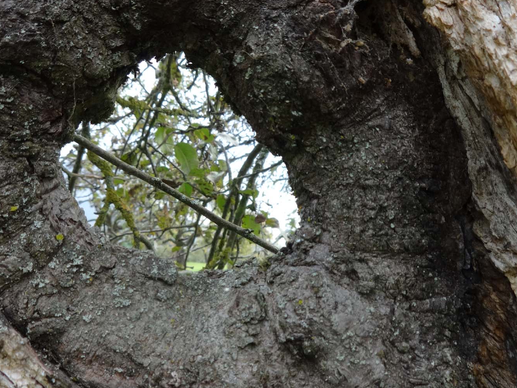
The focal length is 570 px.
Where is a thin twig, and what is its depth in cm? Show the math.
Location: (173, 193)
Edge pixels: (72, 137), (276, 252)
Apparent size = √((276 - 72)² + (252 - 137)²) = 234 px
Real size ≈ 12.0 cm
Distance from the camera = focal length × real size / apparent size = 570 × 12.0 / 234 = 29.2 cm
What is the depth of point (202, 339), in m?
0.173
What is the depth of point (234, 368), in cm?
16.7
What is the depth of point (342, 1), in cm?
18.6
